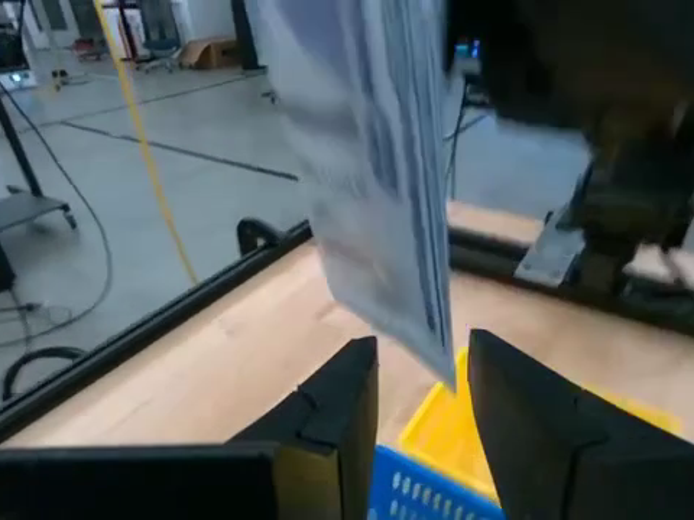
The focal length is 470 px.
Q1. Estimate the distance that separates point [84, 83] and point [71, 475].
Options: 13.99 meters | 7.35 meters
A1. 7.35 meters

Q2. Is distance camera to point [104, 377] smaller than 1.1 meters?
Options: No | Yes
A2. Yes

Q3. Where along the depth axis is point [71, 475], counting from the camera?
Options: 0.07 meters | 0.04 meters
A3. 0.04 meters

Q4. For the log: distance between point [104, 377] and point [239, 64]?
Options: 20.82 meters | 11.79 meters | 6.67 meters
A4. 6.67 meters

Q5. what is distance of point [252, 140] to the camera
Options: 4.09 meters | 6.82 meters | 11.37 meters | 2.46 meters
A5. 4.09 meters

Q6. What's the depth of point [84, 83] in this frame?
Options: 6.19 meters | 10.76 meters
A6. 6.19 meters

